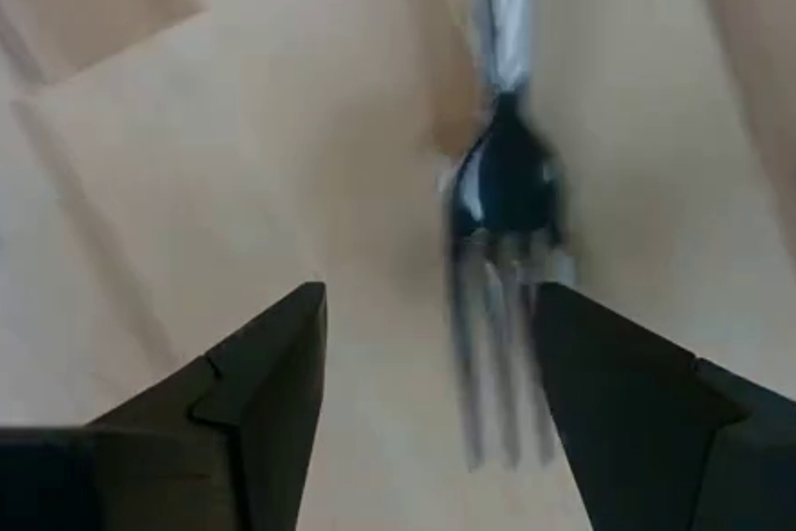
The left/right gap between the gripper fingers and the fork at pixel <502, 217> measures 0.011 metres right.
